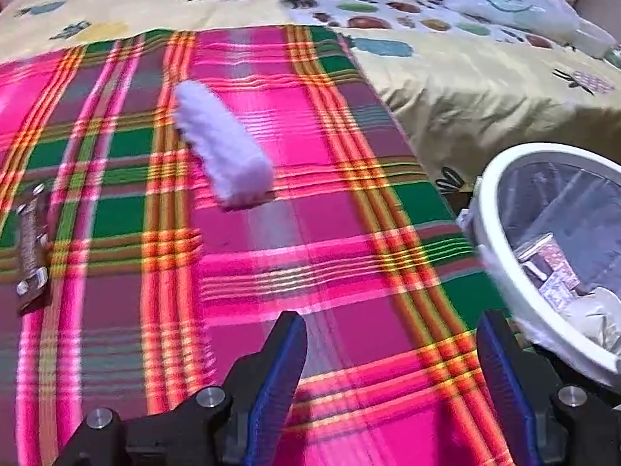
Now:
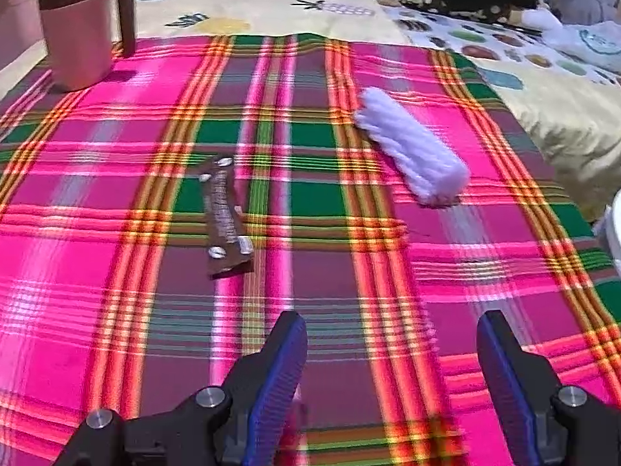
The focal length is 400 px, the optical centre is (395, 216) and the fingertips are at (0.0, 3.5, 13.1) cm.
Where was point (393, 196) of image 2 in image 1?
[194, 202]
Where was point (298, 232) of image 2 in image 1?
[95, 256]
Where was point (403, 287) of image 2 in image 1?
[187, 310]
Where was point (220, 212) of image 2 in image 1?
[27, 244]
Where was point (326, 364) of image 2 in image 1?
[105, 401]
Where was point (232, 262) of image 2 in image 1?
[31, 297]
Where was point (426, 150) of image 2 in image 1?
[225, 145]
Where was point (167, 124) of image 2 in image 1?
[7, 154]
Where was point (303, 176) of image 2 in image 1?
[112, 192]
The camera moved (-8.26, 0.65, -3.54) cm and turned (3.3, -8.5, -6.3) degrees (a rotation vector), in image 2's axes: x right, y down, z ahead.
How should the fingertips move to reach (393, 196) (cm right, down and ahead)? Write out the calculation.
In image 1: (194, 202)
Lens distortion: too large to triangulate
Depth: about 26.7 cm
Right of the camera = (x - centre x) * depth / focal length = (393 - 395) * 26.7 / 400 = -0.1 cm
Down from the camera = (y - centre y) * depth / focal length = (196 - 216) * 26.7 / 400 = -1.3 cm
Offset = (right, down, depth) - fingertips = (-0.1, -1.3, 26.7) - (0.0, 3.5, 13.1) = (-0.1, -4.8, 13.6) cm
If I closed now, would that point be between the fingertips? no
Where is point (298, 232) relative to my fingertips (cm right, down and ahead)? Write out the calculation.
In image 1: (95, 256)
Lens distortion: too large to triangulate
Depth: about 22.9 cm
Right of the camera = (x - centre x) * depth / focal length = (298 - 395) * 22.9 / 400 = -5.6 cm
Down from the camera = (y - centre y) * depth / focal length = (232 - 216) * 22.9 / 400 = 0.9 cm
Offset = (right, down, depth) - fingertips = (-5.6, 0.9, 22.9) - (0.0, 3.5, 13.1) = (-5.6, -2.6, 9.8) cm
If I closed now, would that point be between the fingertips? no
